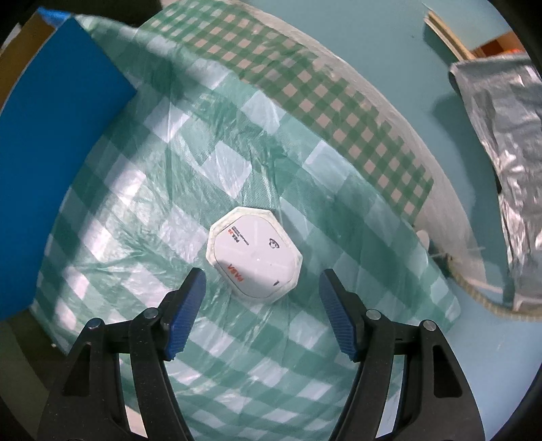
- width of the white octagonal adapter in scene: 5.0cm
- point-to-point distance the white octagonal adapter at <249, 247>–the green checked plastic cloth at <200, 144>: 8.5cm
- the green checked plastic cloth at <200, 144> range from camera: 14.7cm
